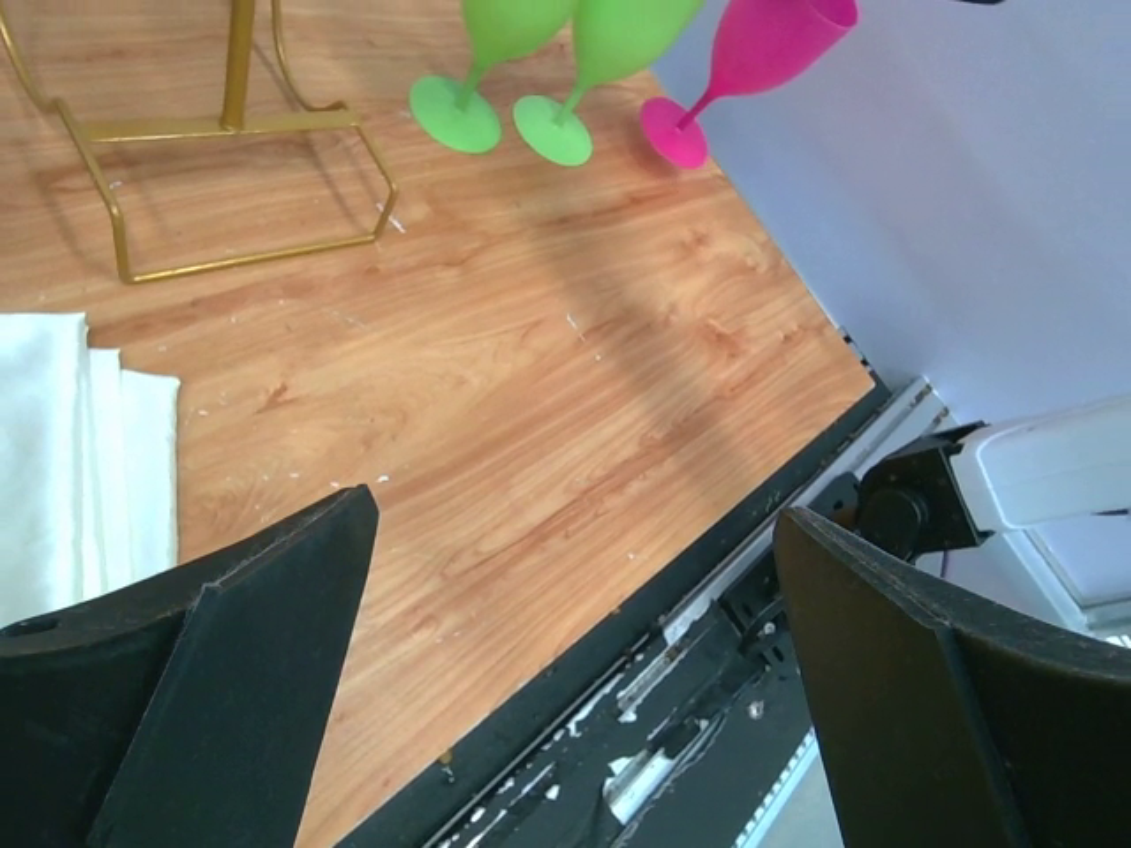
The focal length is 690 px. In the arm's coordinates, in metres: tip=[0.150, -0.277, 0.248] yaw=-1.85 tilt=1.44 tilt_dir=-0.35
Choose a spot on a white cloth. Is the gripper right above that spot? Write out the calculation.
White cloth: pixel (89, 428)
Where the gripper would land: (334, 688)
Offset right in the image ≈ -0.133 m
Offset up in the image ≈ 0.093 m
Image right, in the arm's axes = (cos(yaw), sin(yaw)) = (cos(-1.85), sin(-1.85)) = (-0.276, -0.961)
Image up, in the arm's axes = (-sin(yaw), cos(yaw)) = (0.961, -0.276)
Move = offset right * image right + offset up * image up = -0.133 * (-0.276, -0.961) + 0.093 * (0.961, -0.276) = (0.126, 0.102) m
Target = tip + move = (0.150, -0.277) + (0.126, 0.102) = (0.276, -0.175) m
Length of the move = sqrt(0.126^2 + 0.102^2) = 0.162 m
Lined up (within 0.02 m)? 0.162 >= 0.02, so no
